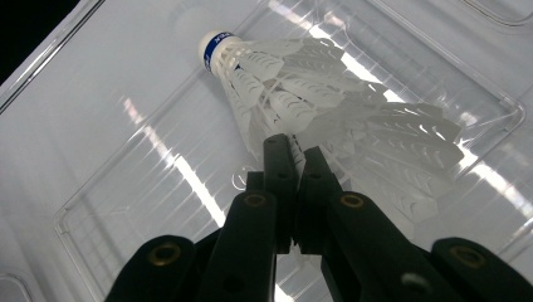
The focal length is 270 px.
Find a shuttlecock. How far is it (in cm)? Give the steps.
Position in the image: (391, 151)
Opposite edges: (200, 53), (451, 177)
Apparent size = √((451 − 200)² + (177 − 53)²) = 280 px
True size ≈ 14.0 cm
Distance = focal length × true size / apparent size = 270 × 14.0 / 280 = 13.5 cm
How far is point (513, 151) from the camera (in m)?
0.133
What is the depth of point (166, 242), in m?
0.060
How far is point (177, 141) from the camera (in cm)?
18.0
